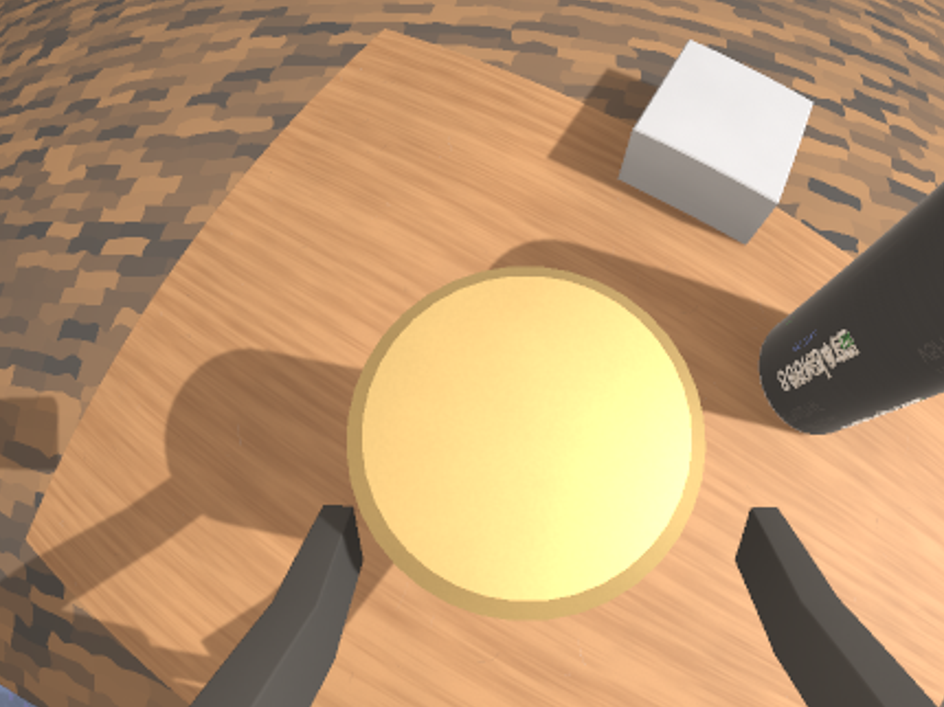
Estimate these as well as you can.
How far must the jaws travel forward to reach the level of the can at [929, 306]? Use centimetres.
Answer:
2.3cm
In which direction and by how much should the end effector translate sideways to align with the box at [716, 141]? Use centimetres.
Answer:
right 7.5cm
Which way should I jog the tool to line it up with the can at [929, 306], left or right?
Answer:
right
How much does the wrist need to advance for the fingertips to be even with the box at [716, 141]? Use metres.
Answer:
0.144m
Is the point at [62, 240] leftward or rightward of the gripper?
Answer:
left
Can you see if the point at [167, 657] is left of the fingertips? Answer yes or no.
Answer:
yes
